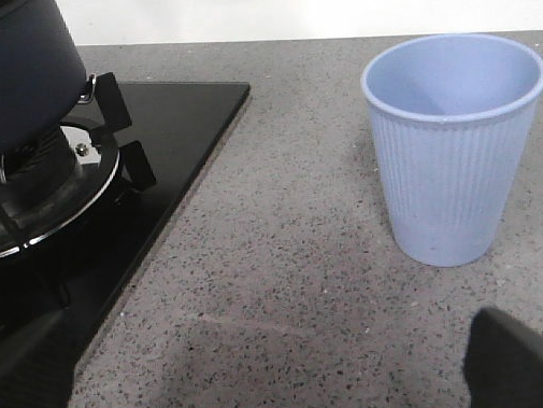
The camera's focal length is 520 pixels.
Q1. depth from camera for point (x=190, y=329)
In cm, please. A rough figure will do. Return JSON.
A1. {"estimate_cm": 30}

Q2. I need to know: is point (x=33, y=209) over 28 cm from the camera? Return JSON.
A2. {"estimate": true}

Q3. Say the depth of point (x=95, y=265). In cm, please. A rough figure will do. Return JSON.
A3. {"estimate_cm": 35}

